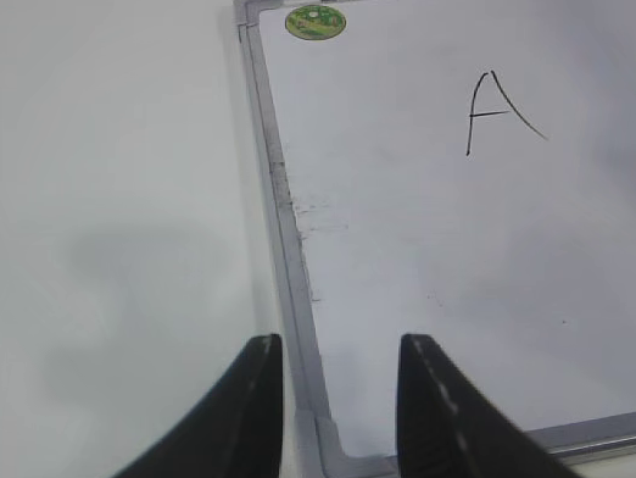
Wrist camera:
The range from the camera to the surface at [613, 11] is 54.7 cm.
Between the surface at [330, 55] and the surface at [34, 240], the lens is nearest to the surface at [34, 240].
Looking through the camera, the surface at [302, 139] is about 44.7 cm away.
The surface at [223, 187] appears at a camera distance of 42.2 cm.
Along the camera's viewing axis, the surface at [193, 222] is 40.3 cm out.
